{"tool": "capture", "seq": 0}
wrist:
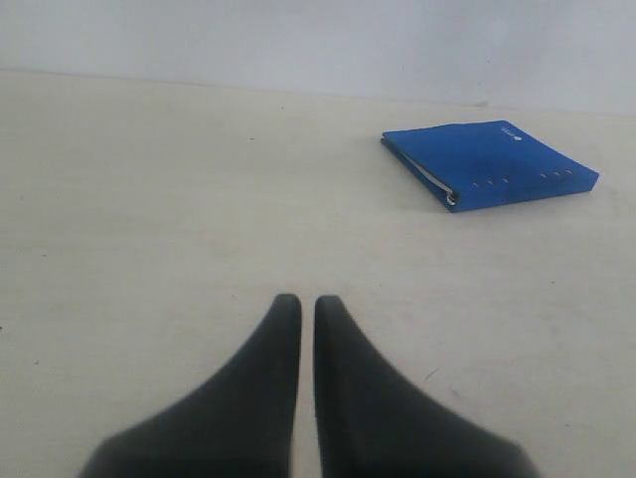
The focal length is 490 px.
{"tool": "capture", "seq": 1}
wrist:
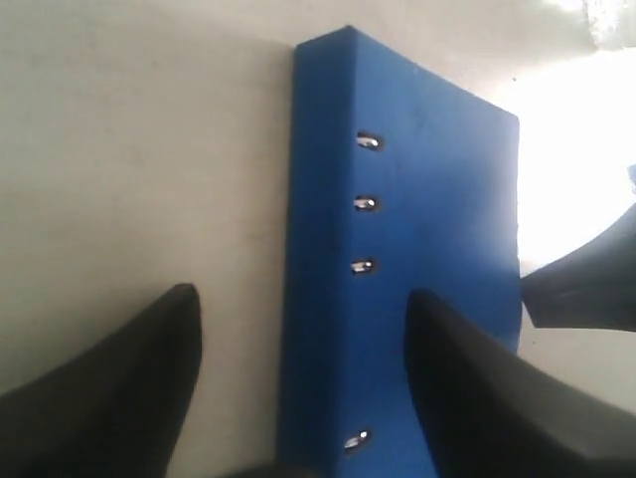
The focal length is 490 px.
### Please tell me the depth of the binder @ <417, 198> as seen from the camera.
16.3 cm

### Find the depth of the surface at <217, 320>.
13.5 cm

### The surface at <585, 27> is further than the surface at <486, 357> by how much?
24.9 cm

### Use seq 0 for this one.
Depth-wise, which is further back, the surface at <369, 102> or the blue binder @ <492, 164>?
the surface at <369, 102>

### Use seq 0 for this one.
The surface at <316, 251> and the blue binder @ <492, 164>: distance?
21.9 cm

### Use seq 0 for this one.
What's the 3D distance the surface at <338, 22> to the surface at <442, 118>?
18.3 cm

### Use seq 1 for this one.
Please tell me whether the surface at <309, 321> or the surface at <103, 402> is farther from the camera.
the surface at <309, 321>

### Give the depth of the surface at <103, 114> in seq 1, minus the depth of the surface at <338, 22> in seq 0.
-50.6 cm

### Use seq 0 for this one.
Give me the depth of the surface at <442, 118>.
64.9 cm

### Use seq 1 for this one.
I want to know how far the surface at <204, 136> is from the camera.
13.3 cm

